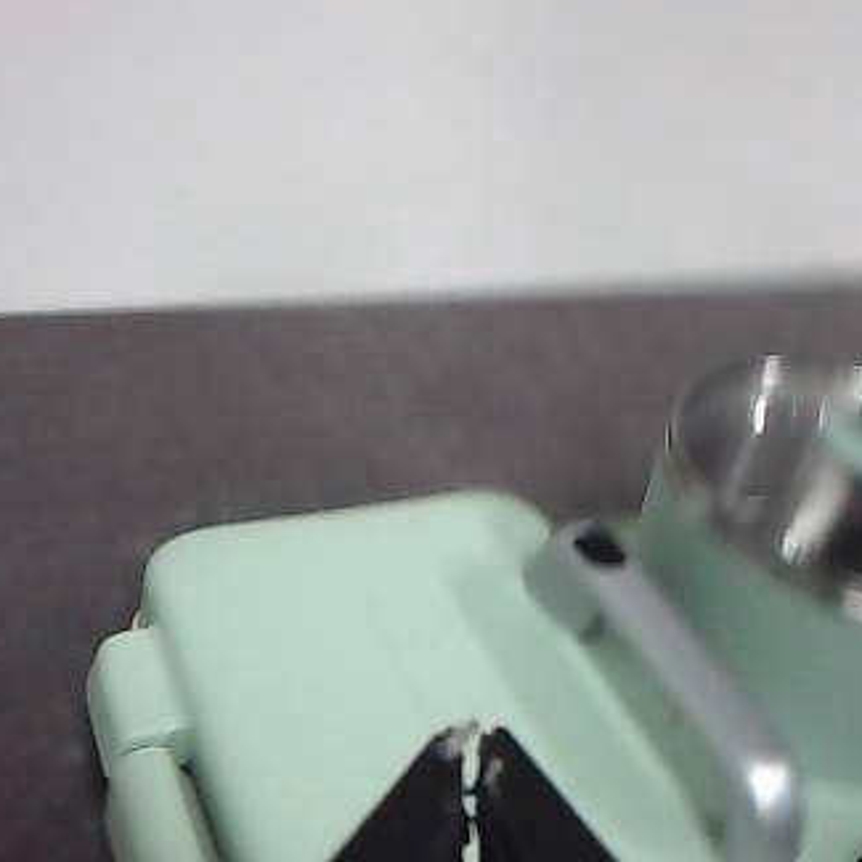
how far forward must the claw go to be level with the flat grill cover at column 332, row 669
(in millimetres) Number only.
256
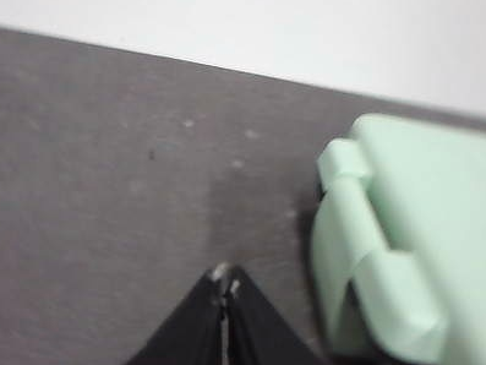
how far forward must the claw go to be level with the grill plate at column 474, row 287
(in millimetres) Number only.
105
